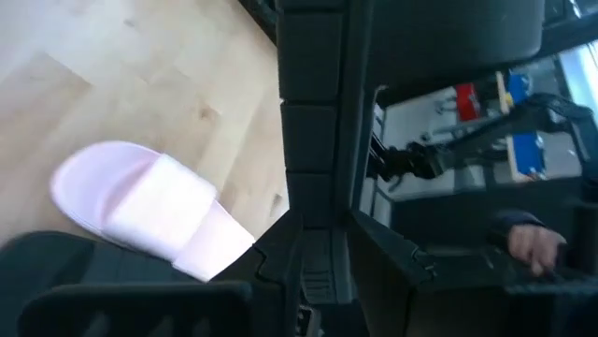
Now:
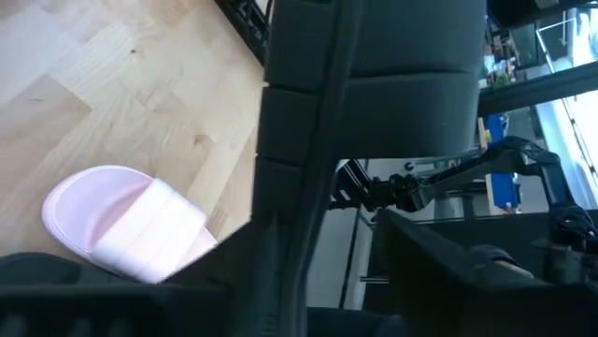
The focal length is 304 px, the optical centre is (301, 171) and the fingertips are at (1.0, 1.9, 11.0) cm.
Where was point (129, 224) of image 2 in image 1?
[138, 199]
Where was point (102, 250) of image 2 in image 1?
[114, 227]
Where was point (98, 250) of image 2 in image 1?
[110, 227]
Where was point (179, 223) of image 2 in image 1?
[189, 197]
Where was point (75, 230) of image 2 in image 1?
[85, 208]
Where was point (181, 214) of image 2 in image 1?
[191, 189]
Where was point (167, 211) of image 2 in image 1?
[176, 185]
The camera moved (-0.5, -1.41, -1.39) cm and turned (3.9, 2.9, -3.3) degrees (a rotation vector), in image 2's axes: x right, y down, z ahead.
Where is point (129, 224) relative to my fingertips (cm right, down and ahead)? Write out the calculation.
In image 1: (138, 199)
Lens distortion: small
With the camera's turn undone = (138, 199) rotated by (-3.9, -2.9, 3.3) degrees = (114, 211)
Shift in x = 114 − 129 = -15 px
Pixels from centre = 114 − 301 = -187 px
Depth = (focal length × move right − pixels from centre × move ahead) ÷ shift = (304 × (-0.5) − (-187) × (-1.39)) ÷ (-15) = (-152 − 259.93) ÷ (-15) = -411.93 ÷ (-15) = 27.5 cm
Right of the camera = (x − centre x) × depth ÷ focal length = (129 − 301) × 27.5 ÷ 304 = -15.6 cm
Down from the camera = (y − centre y) × depth ÷ focal length = (224 − 171) × 27.5 ÷ 304 = 4.8 cm
From the fingertips = (right, down, depth) − fingertips = (-15.6, 4.8, 27.5) − (1.0, 1.9, 11.0) = (-16.6, 2.9, 16.5) cm
Between the fingers? no
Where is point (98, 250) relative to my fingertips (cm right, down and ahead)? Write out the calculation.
In image 1: (110, 227)
Lens distortion: small
With the camera's turn undone = (110, 227) rotated by (-3.9, -2.9, 3.3) degrees = (81, 239)
Shift in x = 81 − 98 = -17 px
Pixels from centre = 81 − 301 = -220 px
Depth = (focal length × move right − pixels from centre × move ahead) ÷ shift = (304 × (-0.5) − (-220) × (-1.39)) ÷ (-17) = (-152 − 305.8) ÷ (-17) = -457.8 ÷ (-17) = 26.9 cm
Right of the camera ≈ -18.2 cm
Down from the camera ≈ 7.1 cm
From the fingertips = (right, down, depth) − fingertips = (-18.2, 7.1, 26.9) − (1.0, 1.9, 11.0) = (-19.2, 5.2, 15.9) cm
Between the fingers? no
